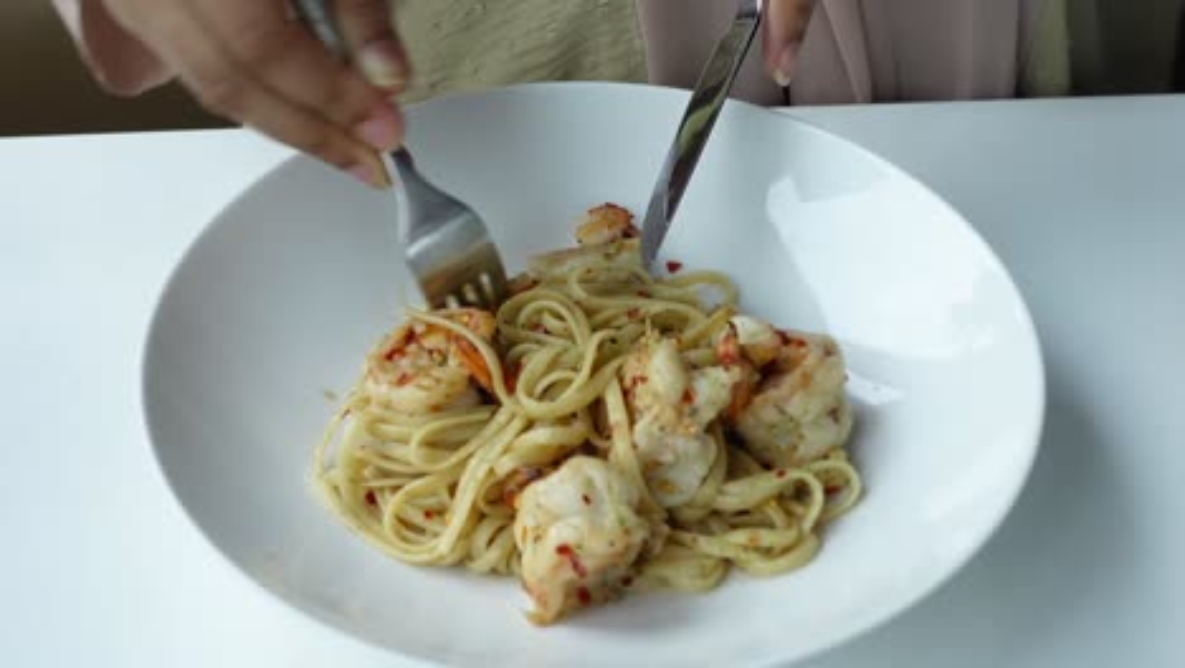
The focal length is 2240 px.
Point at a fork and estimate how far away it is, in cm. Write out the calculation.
Location: (446, 244)
Opposite edges: (393, 153), (492, 309)
Size in pixels = √((492 − 393)² + (309 − 153)²) = 185 px
Physical size ≈ 5.9 cm
Depth = focal length × physical size ÷ size in pixels = 2240 × 5.9 ÷ 185 = 71.4 cm
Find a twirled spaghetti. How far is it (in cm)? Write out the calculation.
Location: (593, 433)
Opposite edges: (325, 439), (846, 428)
Size in pixels = √((846 − 325)² + (439 − 428)²) = 521 px
Physical size ≈ 16.0 cm
Depth = focal length × physical size ÷ size in pixels = 2240 × 16.0 ÷ 521 = 68.8 cm
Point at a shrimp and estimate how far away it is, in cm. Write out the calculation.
Location: (578, 537)
Opposite edges: (545, 623), (606, 461)
Size in pixels = √((606 − 545)² + (623 − 461)²) = 173 px
Physical size ≈ 4.9 cm
Depth = focal length × physical size ÷ size in pixels = 2240 × 4.9 ÷ 173 = 63.4 cm
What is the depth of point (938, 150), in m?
0.817
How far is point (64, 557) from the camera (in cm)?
68.3
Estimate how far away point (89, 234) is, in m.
0.808
